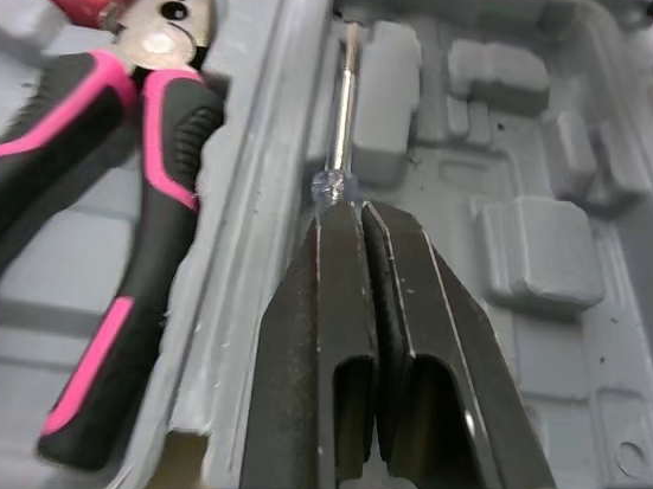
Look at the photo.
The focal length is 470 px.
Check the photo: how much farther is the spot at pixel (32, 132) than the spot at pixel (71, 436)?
2.6 centimeters

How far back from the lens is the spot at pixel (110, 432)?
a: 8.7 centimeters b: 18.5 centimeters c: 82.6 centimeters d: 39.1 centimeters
a: 8.7 centimeters

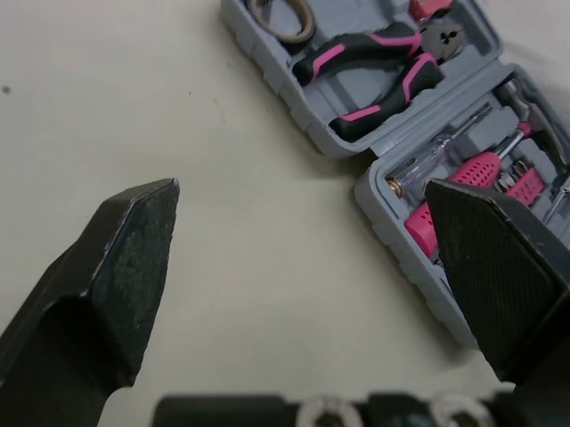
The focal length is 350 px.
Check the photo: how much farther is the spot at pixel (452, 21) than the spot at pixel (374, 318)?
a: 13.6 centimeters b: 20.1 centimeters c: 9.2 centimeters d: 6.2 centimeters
c: 9.2 centimeters

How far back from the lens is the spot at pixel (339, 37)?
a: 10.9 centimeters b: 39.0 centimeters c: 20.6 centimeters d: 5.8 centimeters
c: 20.6 centimeters

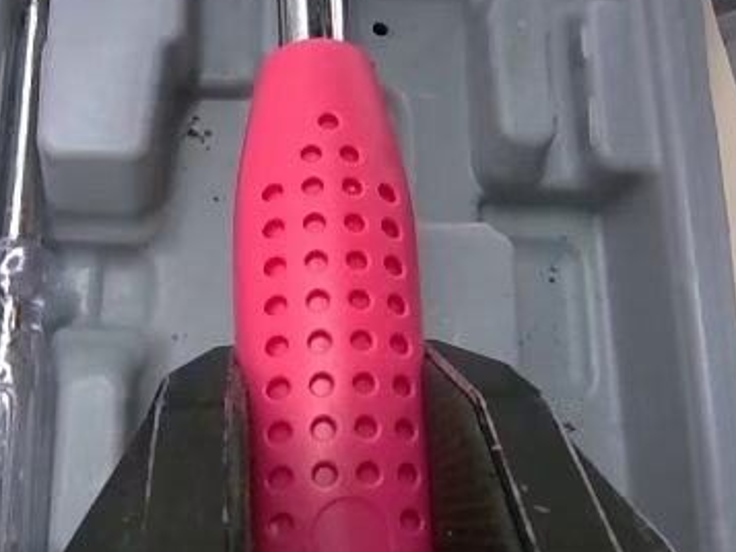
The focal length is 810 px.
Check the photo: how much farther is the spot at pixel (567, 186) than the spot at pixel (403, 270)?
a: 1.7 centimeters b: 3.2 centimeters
b: 3.2 centimeters

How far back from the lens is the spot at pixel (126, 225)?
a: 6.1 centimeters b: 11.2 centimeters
b: 11.2 centimeters

